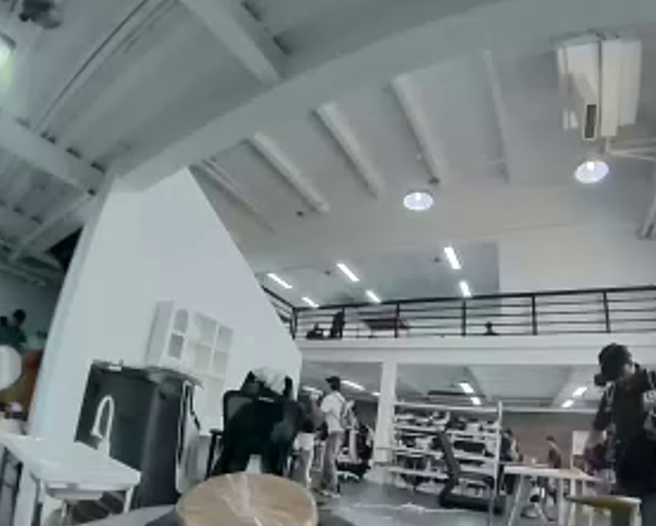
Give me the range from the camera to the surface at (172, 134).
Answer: 2.073 meters.
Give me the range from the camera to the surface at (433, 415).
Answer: 6.552 meters.
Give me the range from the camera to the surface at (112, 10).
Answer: 1.465 meters.
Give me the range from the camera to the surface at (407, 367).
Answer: 7.164 meters.
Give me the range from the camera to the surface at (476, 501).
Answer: 2.416 meters.
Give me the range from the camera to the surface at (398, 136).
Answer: 6.876 meters.
